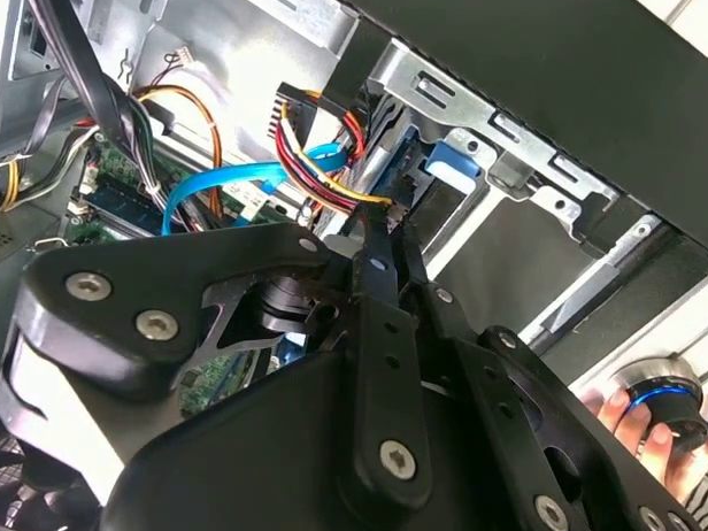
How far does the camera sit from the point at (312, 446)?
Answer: 0.067 meters.
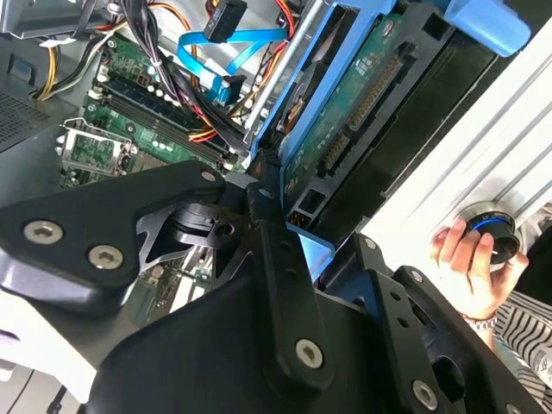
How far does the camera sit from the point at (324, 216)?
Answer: 0.126 meters.
